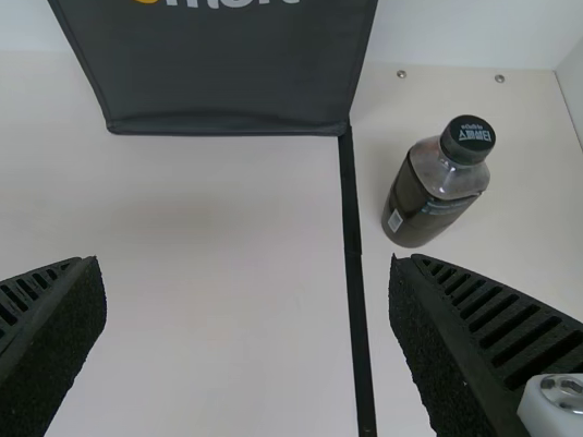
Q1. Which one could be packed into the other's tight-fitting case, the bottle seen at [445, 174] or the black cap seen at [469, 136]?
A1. the black cap

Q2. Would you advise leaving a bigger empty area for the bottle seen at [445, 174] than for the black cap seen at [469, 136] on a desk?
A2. yes

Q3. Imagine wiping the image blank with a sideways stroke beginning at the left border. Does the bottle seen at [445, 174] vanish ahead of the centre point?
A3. no

